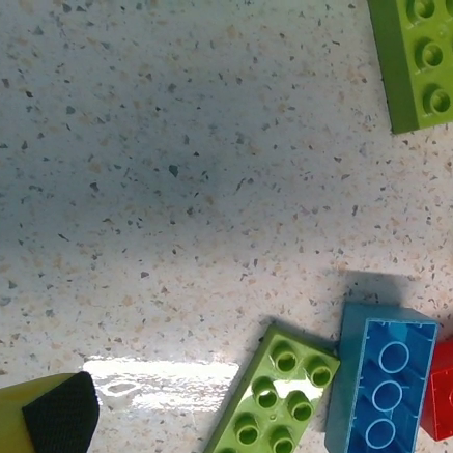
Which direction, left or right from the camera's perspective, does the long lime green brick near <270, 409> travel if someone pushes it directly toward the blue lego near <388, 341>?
Right
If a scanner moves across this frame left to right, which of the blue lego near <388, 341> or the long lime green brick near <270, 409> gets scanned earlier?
The long lime green brick
